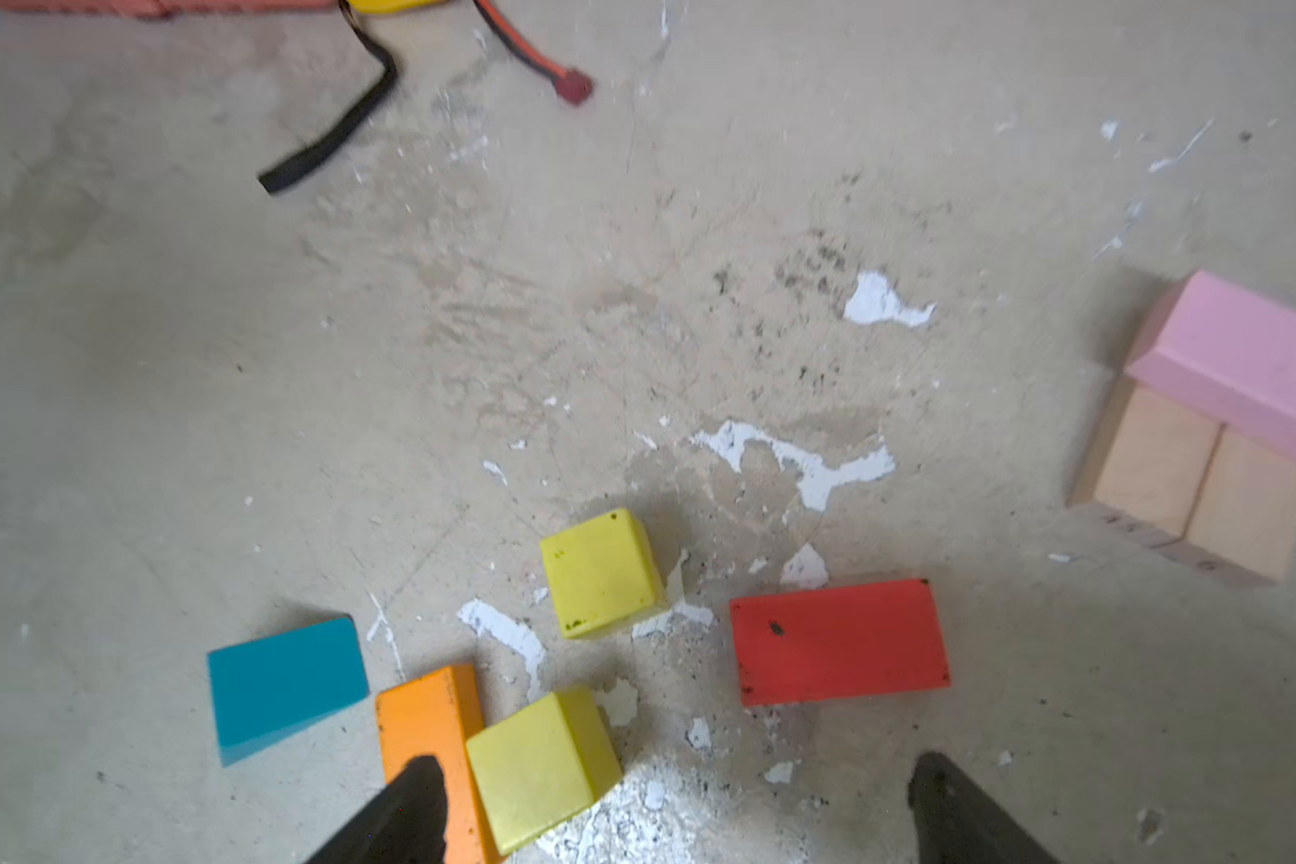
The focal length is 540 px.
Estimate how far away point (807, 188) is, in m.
0.221
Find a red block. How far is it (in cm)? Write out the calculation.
Position in the image: (839, 640)
Opposite edges: (735, 655), (941, 631)
Size in pixels = √((941 − 735)² + (655 − 631)²) = 207 px
Actual size ≈ 6.0 cm
Distance from the camera = focal length × actual size / size in pixels = 540 × 6.0 / 207 = 15.7 cm
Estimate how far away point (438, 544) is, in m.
0.203
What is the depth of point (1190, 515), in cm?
15.6
